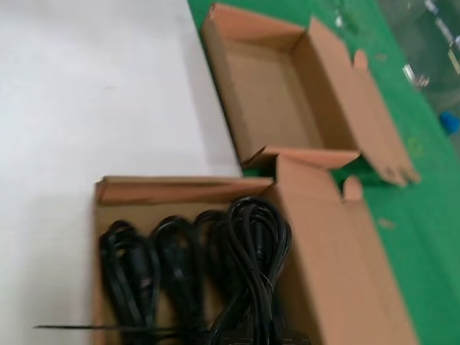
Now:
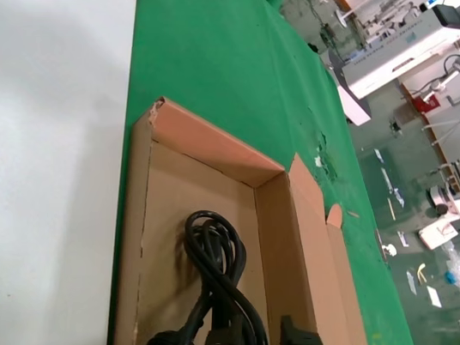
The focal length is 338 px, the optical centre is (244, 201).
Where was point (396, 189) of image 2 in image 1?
[458, 37]
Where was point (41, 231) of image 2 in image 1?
[180, 89]
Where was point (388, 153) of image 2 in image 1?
[446, 0]
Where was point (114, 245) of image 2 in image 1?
[214, 94]
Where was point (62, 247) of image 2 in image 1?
[191, 96]
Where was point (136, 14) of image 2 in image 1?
out of view
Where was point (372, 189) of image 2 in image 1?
[428, 47]
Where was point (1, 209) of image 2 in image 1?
[160, 82]
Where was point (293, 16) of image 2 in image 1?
out of view
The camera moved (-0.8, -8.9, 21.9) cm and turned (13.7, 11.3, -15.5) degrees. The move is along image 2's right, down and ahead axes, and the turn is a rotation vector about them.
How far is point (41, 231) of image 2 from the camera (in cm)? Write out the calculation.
In image 1: (180, 89)
Lens distortion: small
Without the rotation = (180, 89) rotated by (-13.7, -11.3, 15.5) degrees = (136, 148)
Parallax in x = 136 - 41 = 95 px
Pixels from centre = 136 - 244 = -108 px
Depth = (focal length * move right - pixels from centre * move ahead) / parallax = (338 * (-0.8) - (-108) * 21.9) / 95 = (-270.4 - (-2365.2)) / 95 = 2094.8 / 95 = 22.1 cm
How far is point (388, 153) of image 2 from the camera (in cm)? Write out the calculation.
In image 1: (446, 0)
Lens distortion: small
Without the rotation = (446, 0) rotated by (-13.7, -11.3, 15.5) degrees = (380, 151)
Parallax in x = 380 - 388 = -8 px, too small to triangulate
Estimated depth: about 418.8 cm
